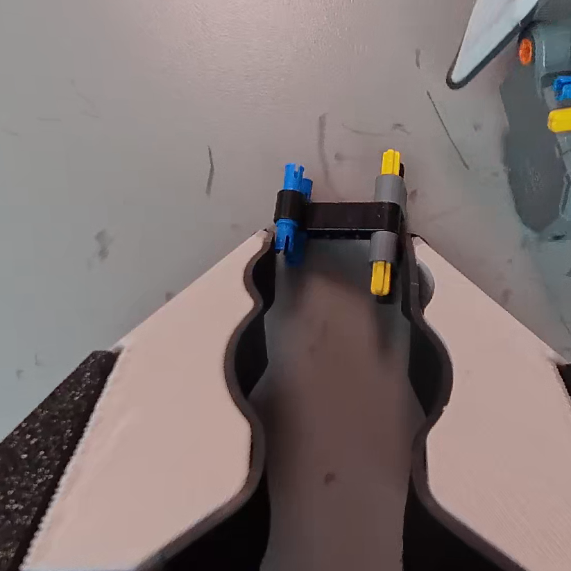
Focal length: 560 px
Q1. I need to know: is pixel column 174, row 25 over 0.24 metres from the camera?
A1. No

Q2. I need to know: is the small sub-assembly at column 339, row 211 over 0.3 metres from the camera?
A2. No

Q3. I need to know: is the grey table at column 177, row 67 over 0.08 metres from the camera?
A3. Yes

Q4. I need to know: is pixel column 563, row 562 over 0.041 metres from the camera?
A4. Yes

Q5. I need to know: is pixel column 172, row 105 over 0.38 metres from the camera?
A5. No

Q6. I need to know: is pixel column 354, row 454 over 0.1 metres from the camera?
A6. Yes

